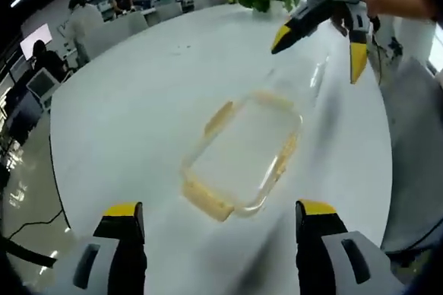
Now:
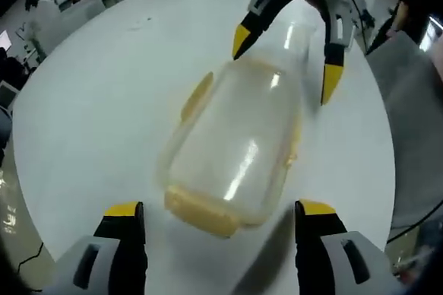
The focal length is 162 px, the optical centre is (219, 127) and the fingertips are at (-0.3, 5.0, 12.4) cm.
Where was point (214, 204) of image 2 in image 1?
[217, 193]
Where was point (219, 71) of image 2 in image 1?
[239, 100]
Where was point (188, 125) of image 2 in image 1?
[208, 139]
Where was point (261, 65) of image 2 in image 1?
[276, 99]
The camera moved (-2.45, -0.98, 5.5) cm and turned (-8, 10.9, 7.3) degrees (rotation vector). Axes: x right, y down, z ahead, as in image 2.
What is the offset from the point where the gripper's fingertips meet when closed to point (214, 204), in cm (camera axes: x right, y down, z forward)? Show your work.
Same point in image 1: (217, 193)
Lens distortion: small
Corrected for the turn = (217, 193) rotated by (8, -10.9, -7.3) degrees = (193, 170)
Disparity in y = 170 − 204 = -34 px
Pixels from centre = 170 − 127 = 43 px
Depth = (focal length × move down − pixels from centre × move ahead) ÷ disparity = (162 × (-0.98) − 43 × 5.5) ÷ (-34) = (-158.76 − 236.5) ÷ (-34) = -395.26 ÷ (-34) = 11.6 cm
Right of the camera ≈ -0.3 cm
Down from the camera ≈ 6.0 cm
Offset = (right, down, depth) − fingertips = (-0.3, 6.0, 11.6) − (-0.3, 5.0, 12.4) = (0.0, 1.0, -0.8) cm
If I closed now, would that point be between the fingertips? yes
